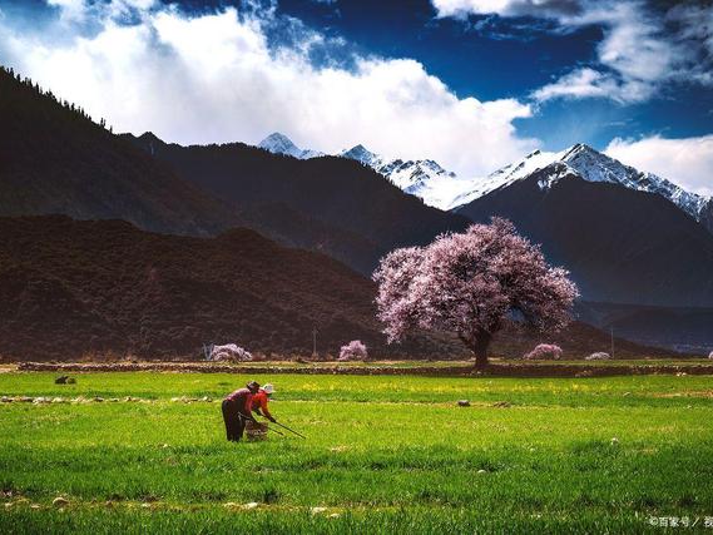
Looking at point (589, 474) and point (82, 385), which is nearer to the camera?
point (589, 474)

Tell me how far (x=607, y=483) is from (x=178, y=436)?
12.5 metres

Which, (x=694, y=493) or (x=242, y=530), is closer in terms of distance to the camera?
(x=242, y=530)

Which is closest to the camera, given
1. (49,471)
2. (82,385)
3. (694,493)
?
(694,493)

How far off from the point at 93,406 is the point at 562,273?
55917mm

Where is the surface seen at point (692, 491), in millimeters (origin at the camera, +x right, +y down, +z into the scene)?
(6012, 4018, 11852)

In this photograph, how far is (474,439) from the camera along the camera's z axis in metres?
19.4

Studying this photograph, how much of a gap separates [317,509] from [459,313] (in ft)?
196

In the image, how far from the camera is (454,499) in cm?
1168

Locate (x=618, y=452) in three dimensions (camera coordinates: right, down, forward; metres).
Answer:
(6.60, 4.68, 16.67)

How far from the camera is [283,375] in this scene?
65.3 m

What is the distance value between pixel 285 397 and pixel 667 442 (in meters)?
24.3

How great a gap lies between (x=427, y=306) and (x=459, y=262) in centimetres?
600

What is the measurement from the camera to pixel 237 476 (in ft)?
44.9

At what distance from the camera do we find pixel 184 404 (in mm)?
33348

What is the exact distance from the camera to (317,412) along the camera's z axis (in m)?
28.5

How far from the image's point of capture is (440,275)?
7281 centimetres

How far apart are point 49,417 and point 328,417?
35.7ft

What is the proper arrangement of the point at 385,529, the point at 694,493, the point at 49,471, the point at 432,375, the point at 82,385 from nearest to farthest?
the point at 385,529, the point at 694,493, the point at 49,471, the point at 82,385, the point at 432,375

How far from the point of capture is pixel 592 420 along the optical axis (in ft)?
83.8

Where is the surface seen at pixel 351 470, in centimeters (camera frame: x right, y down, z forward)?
(-11, 445, 1445)

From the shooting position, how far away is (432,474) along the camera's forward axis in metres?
13.9

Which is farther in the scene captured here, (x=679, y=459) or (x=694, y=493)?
(x=679, y=459)
